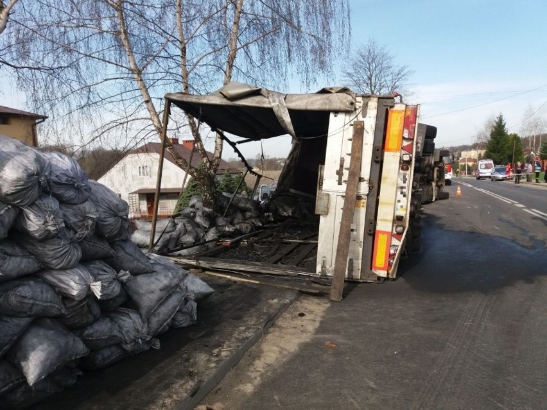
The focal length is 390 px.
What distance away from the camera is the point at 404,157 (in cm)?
520

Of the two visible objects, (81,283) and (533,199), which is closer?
(81,283)

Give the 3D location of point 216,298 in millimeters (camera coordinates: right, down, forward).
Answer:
(-712, 1153, 4887)

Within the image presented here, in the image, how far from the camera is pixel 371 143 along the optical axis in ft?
17.0

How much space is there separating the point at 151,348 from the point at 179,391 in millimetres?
800

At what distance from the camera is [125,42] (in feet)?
26.2

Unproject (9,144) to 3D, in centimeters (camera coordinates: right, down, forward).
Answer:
(-180, -41, 268)

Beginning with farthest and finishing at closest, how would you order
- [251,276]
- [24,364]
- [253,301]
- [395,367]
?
[251,276] → [253,301] → [395,367] → [24,364]

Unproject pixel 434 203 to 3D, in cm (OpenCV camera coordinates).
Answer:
(698, -8, 1706)

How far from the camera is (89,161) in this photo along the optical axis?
8359mm

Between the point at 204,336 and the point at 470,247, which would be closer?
the point at 204,336

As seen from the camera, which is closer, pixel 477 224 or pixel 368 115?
pixel 368 115

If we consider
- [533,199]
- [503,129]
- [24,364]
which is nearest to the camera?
[24,364]

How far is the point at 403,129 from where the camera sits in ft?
16.9

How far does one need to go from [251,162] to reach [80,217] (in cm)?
1021

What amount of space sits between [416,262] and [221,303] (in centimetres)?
373

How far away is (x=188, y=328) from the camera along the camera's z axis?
3.91 m

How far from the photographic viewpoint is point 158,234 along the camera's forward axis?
732cm

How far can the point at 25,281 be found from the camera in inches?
102

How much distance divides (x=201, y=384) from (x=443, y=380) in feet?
6.02

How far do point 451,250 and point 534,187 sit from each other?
80.9ft

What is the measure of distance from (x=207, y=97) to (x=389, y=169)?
8.80 feet

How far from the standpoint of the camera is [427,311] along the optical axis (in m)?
4.48
